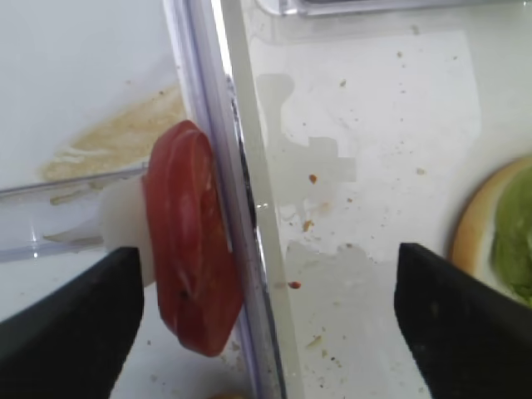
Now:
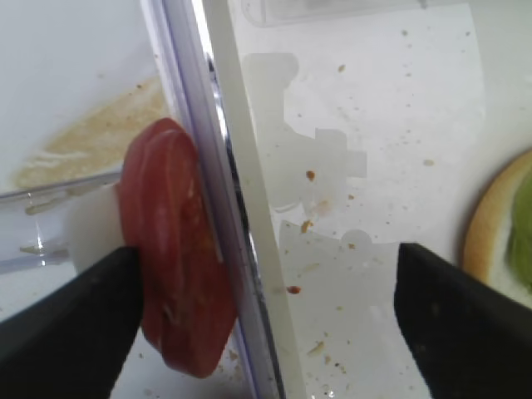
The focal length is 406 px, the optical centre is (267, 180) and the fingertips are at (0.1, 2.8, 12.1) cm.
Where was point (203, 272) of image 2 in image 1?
[216, 258]
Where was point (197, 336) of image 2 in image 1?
[209, 316]
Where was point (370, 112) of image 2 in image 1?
[368, 123]
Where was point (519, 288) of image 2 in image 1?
[504, 288]
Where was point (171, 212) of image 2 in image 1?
[194, 199]
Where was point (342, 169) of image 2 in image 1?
[342, 175]
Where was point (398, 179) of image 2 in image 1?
[393, 185]
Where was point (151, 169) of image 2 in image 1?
[178, 161]
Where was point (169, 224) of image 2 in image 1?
[191, 211]
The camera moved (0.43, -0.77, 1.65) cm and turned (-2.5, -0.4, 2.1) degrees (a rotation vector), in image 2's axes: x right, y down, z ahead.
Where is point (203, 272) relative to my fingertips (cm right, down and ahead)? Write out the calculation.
Match in image 1: (216, 258)
Lens distortion: small
Corrected for the turn = (216, 258) rotated by (2.5, 0.4, -2.1) degrees = (222, 241)
Disparity in y = 241 - 272 = -31 px
Pixels from centre = 241 - 180 = 61 px
Depth = (focal length * move down - pixels from centre * move ahead) / disparity = (406 * (-0.77) - 61 * 1.65) / (-31) = (-312.62 - 100.65) / (-31) = -413.27 / (-31) = 13.3 cm
Right of the camera = (x - centre x) * depth / focal length = (203 - 267) * 13.3 / 406 = -2.1 cm
Down from the camera = (y - centre y) * depth / focal length = (272 - 180) * 13.3 / 406 = 3.0 cm
Offset = (right, down, depth) - fingertips = (-2.1, 3.0, 13.3) - (0.1, 2.8, 12.1) = (-2.2, 0.2, 1.2) cm
Between the fingers? maybe
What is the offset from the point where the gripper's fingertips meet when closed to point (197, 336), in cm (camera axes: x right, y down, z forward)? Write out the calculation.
Match in image 1: (209, 316)
Lens distortion: small
Corrected for the turn = (209, 316) rotated by (2.5, 0.4, -2.1) degrees = (217, 298)
Disparity in y = 298 - 336 = -38 px
Pixels from centre = 298 - 180 = 118 px
Depth = (focal length * move down - pixels from centre * move ahead) / disparity = (406 * (-0.77) - 118 * 1.65) / (-38) = (-312.62 - 194.7) / (-38) = -507.32 / (-38) = 13.4 cm
Right of the camera = (x - centre x) * depth / focal length = (197 - 267) * 13.4 / 406 = -2.3 cm
Down from the camera = (y - centre y) * depth / focal length = (336 - 180) * 13.4 / 406 = 5.1 cm
Offset = (right, down, depth) - fingertips = (-2.3, 5.1, 13.4) - (0.1, 2.8, 12.1) = (-2.4, 2.3, 1.3) cm
Between the fingers? no
